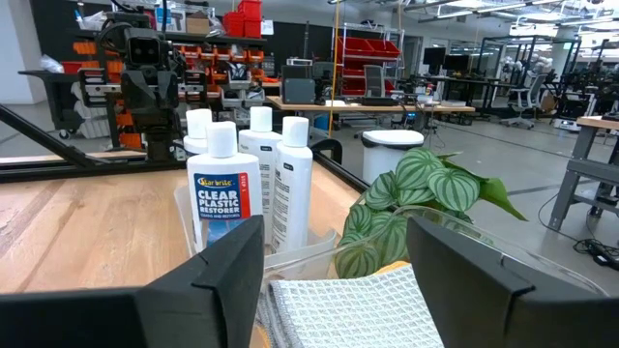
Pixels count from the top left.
In this picture, how far from the camera is the spot at (250, 285)?
About 0.08 m

Report the depth difference of the spot at (344, 121) with respect to the spot at (129, 198).
About 4.54 m

Check: the spot at (475, 167) nearer than 3 m to camera? Return a boolean.
False

What's the depth to the spot at (345, 178)?
About 0.68 m

